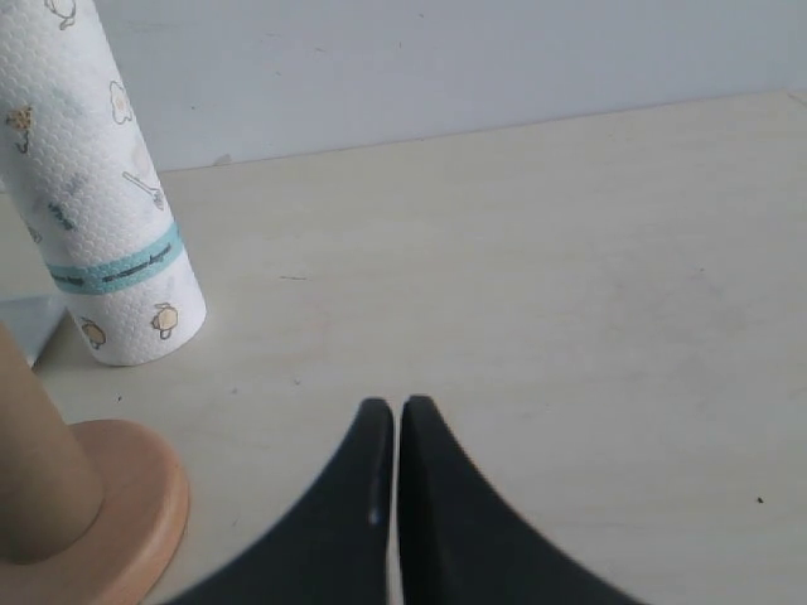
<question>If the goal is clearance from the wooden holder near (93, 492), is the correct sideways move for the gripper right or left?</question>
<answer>right</answer>
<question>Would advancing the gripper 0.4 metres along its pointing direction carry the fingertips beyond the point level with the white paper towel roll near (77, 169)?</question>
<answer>Yes.</answer>
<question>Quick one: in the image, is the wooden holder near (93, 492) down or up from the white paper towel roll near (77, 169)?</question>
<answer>down</answer>
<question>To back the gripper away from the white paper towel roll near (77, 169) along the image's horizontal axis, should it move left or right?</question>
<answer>right</answer>
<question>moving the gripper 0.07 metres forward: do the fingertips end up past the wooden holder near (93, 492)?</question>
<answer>No.</answer>
